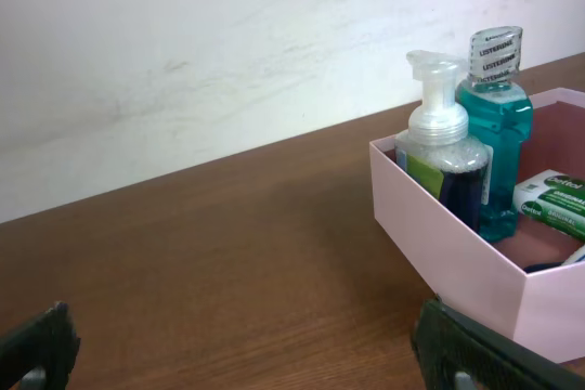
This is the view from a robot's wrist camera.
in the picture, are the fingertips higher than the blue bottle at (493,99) no
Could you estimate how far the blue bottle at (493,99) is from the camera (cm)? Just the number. 25.6
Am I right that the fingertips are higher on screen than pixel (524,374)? yes
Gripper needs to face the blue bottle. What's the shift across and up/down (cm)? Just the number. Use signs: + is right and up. +18.1, +2.3
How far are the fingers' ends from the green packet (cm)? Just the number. 33.9
